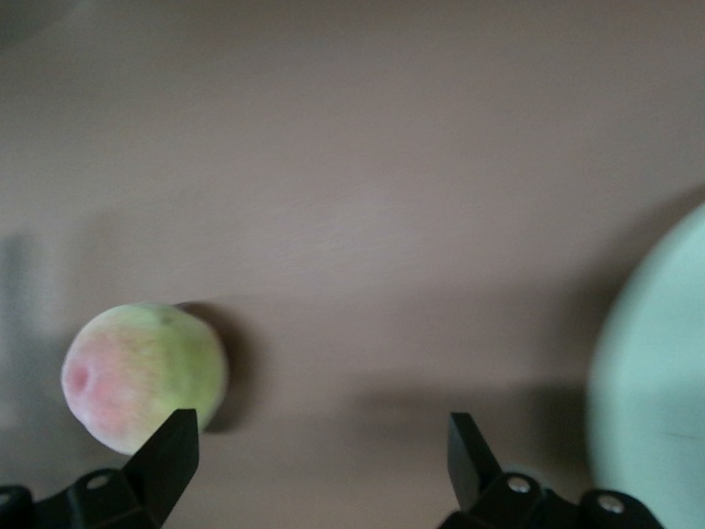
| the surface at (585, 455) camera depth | 0.199 meters |
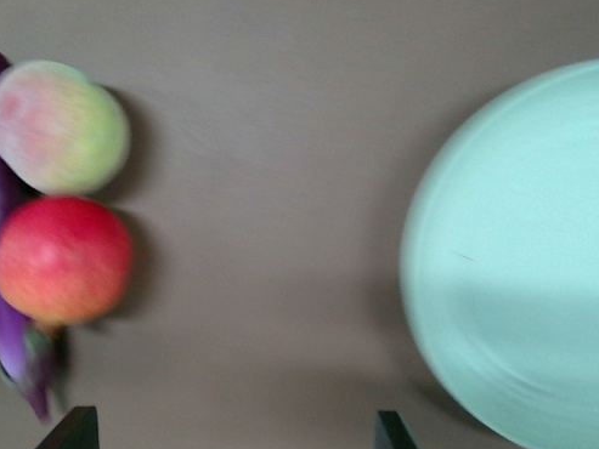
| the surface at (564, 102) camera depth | 0.273 meters |
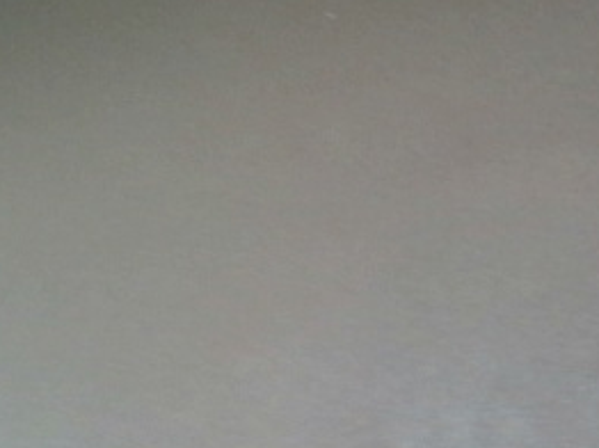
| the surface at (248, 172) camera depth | 0.265 meters |
